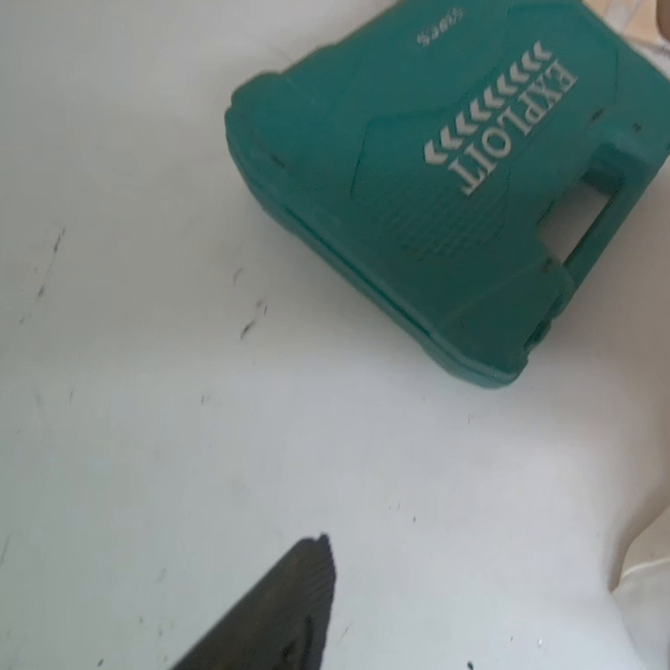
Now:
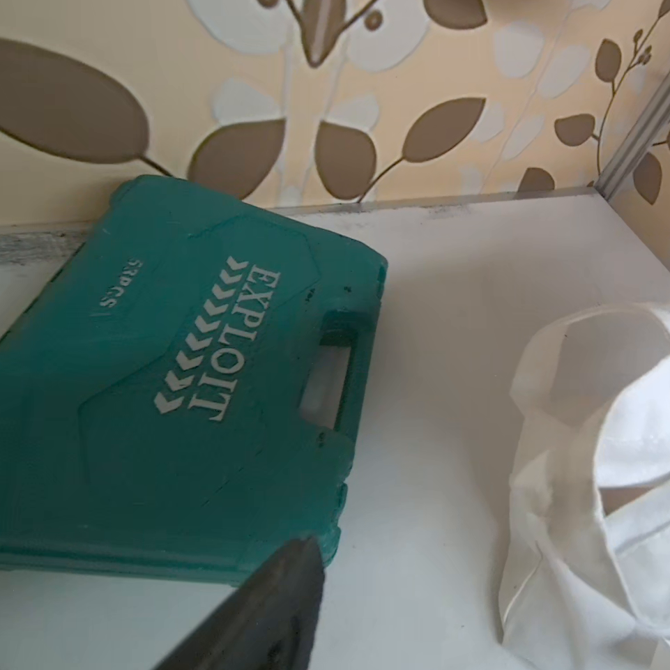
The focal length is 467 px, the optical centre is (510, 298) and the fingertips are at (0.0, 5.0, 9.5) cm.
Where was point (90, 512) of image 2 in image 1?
[345, 213]
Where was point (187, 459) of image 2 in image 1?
[429, 214]
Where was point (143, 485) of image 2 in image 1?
[388, 215]
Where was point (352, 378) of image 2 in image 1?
[600, 224]
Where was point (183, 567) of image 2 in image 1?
[392, 306]
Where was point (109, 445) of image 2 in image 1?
[378, 166]
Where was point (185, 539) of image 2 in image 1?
[400, 281]
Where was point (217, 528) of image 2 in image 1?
[427, 288]
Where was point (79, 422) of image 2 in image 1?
[365, 134]
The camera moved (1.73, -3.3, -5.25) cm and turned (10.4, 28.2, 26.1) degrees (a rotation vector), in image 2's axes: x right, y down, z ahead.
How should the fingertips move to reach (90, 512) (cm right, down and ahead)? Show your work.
In image 1: (345, 213)
Lens distortion: small
Corrected for the turn = (345, 213) rotated by (-10.4, -28.2, -26.1) degrees = (-4, 462)
Shift in x = -4 − 90 = -94 px
Pixels from centre = -4 − 510 = -514 px
Depth = (focal length × move right − pixels from centre × move ahead) ÷ shift = (467 × 1.73 − (-514) × (-5.25)) ÷ (-94) = (807.91 − 2698.5) ÷ (-94) = -1890.59 ÷ (-94) = 20.1 cm
Right of the camera ≈ -18.1 cm
Down from the camera ≈ 8.7 cm
From the fingertips = (right, down, depth) − fingertips = (-18.1, 8.7, 20.1) − (0.0, 5.0, 9.5) = (-18.1, 3.7, 10.6) cm
Between the fingers? no
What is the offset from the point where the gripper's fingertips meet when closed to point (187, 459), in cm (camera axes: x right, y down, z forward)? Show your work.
In image 1: (429, 214)
Lens distortion: small, but non-square pixels can throw off triangulation
Depth ≈ 24.1 cm
Right of the camera ≈ -16.7 cm
Down from the camera ≈ 7.8 cm
From the fingertips = (right, down, depth) − fingertips = (-16.7, 7.8, 24.1) − (0.0, 5.0, 9.5) = (-16.7, 2.8, 14.6) cm
Between the fingers? no
